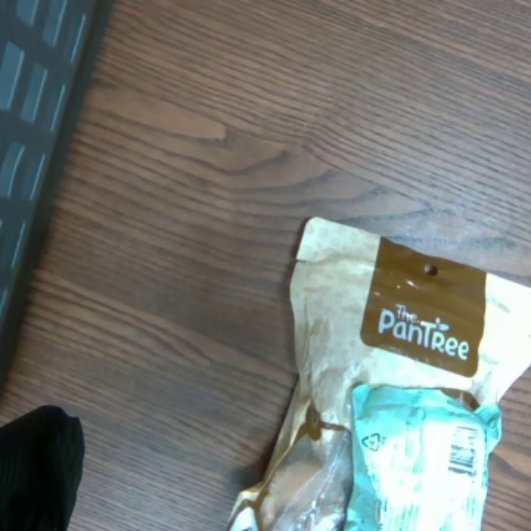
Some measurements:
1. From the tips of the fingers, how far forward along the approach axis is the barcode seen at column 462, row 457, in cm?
Ignoring sideways offset, the barcode seen at column 462, row 457 is ahead of the fingertips along the tool axis by 10.0cm.
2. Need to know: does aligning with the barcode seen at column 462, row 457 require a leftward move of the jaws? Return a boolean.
false
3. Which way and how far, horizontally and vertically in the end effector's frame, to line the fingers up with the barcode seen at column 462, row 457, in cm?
Aligning the claw with the barcode seen at column 462, row 457 in the gripper's frame takes 7.8cm to the right and 11.7cm down.
